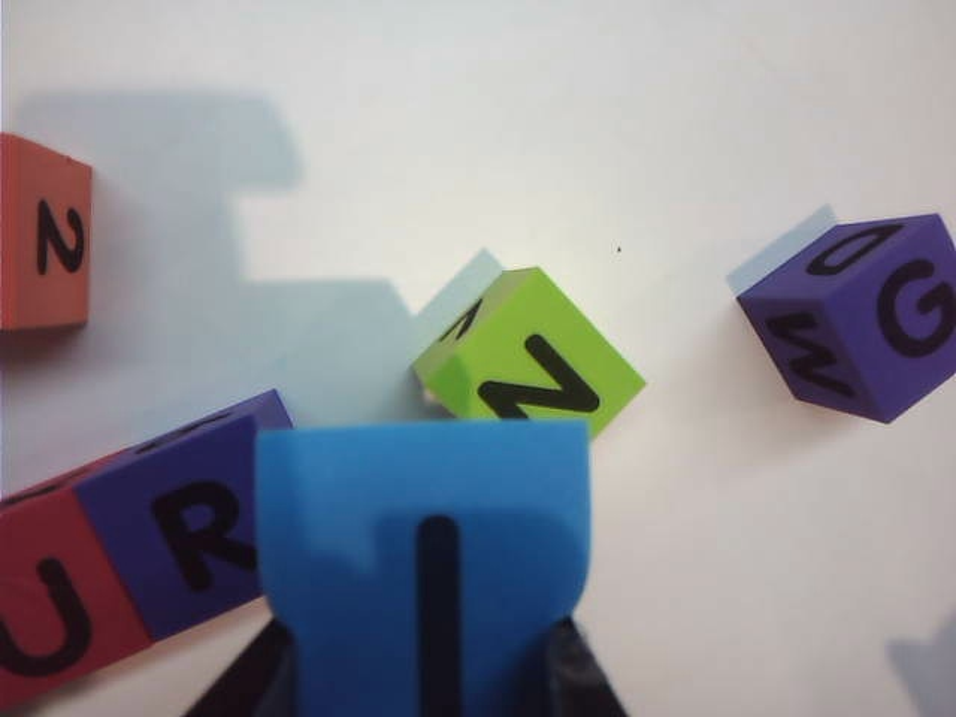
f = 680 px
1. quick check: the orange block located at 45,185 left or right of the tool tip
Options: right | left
left
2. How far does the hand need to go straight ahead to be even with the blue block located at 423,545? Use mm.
8 millimetres.
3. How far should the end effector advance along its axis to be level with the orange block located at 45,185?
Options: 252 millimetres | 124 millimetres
124 millimetres
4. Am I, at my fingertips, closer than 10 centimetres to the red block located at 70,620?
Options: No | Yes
No
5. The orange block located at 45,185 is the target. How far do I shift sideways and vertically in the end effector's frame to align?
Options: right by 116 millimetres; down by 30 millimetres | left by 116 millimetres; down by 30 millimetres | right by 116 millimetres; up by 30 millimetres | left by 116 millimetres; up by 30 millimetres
left by 116 millimetres; up by 30 millimetres
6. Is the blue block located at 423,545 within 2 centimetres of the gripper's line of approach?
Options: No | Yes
Yes
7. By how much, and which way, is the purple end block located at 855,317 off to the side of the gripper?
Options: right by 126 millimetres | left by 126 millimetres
right by 126 millimetres
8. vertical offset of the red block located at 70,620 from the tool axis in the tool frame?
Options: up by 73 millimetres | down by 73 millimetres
down by 73 millimetres
